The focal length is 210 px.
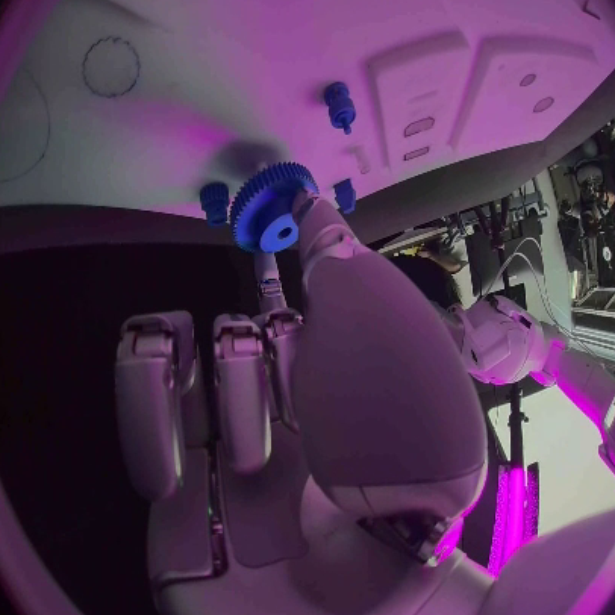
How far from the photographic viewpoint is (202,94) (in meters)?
0.064

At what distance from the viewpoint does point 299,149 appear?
0.409 ft

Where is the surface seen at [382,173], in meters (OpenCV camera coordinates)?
(0.076, -0.110, 0.182)

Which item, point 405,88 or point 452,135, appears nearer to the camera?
point 405,88

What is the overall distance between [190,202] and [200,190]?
0.056 feet

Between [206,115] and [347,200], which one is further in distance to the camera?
[347,200]

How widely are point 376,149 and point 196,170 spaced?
0.449 feet

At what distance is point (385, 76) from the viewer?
0.067 metres

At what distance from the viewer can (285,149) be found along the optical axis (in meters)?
0.121

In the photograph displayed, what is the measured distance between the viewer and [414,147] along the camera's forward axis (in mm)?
131

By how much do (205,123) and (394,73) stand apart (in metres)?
0.095

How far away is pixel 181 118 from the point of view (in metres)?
0.070

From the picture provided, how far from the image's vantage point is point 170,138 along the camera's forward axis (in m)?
0.077

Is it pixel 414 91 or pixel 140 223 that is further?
pixel 140 223

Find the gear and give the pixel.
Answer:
(273, 208)

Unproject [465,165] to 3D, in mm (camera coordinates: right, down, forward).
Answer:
(205, -147, 190)

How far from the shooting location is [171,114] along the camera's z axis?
2.57 inches

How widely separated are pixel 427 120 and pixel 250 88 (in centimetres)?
11.4
